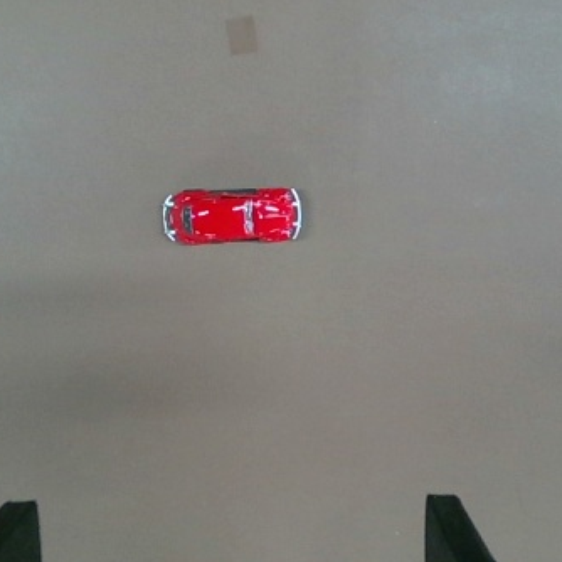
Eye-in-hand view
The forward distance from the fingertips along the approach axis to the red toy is 380 millimetres.
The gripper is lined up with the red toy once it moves 30 millimetres left and 69 millimetres up.
